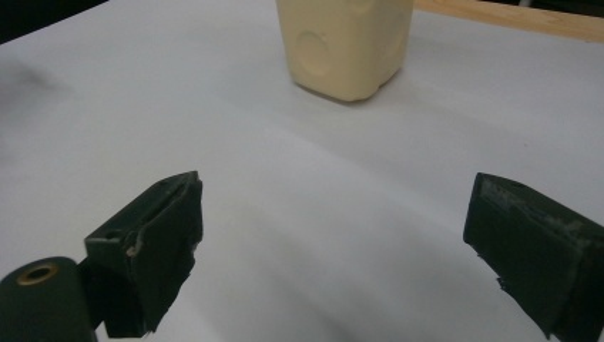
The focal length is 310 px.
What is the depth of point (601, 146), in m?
0.193
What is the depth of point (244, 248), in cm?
17.8
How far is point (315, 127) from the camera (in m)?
0.236
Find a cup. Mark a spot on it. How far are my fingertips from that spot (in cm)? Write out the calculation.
Where the fingertips would meet: at (325, 194), depth ~ 11.2 cm
Cup: at (345, 43), depth ~ 20.4 cm
Forward = object depth - fingertip depth = 20.4 - 11.2 = 9.2 cm
Right of the fingertips ~ 2.1 cm
Down from the fingertips ~ -9.3 cm
Total distance = sqrt(forward**2 + right**2 + down**2) = sqrt(9.2**2 + 2.1**2 + (-9.3)**2) = 13.2 cm
